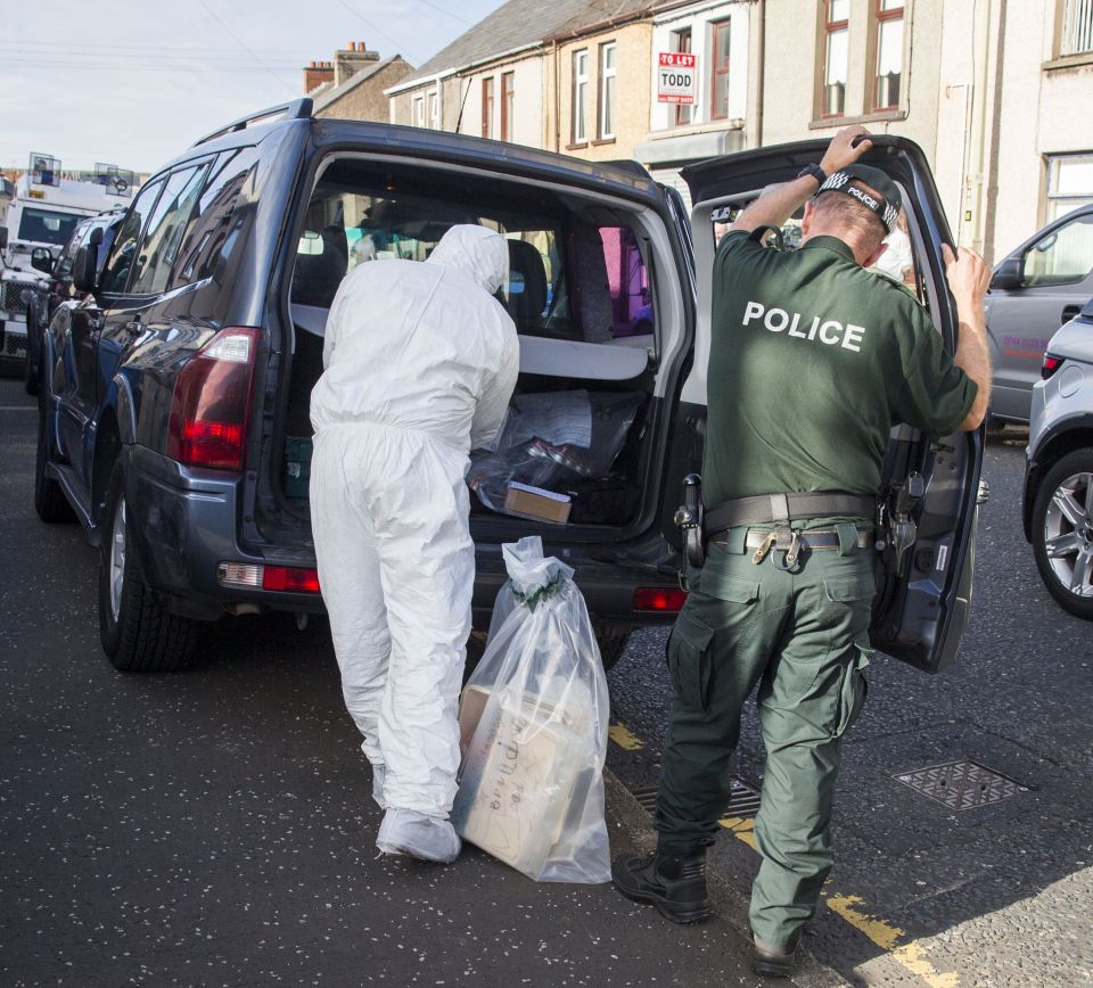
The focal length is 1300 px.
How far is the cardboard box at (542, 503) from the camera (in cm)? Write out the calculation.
Endpoints: (505, 496), (570, 513)
Actual span ~ 23.5 cm
Span in pixels = sqrt((570 - 505)**2 + (513 - 496)**2) = 67 px
Depth = focal length * actual span / span in pixels = 1300 * 23.5 / 67 = 456.0 cm
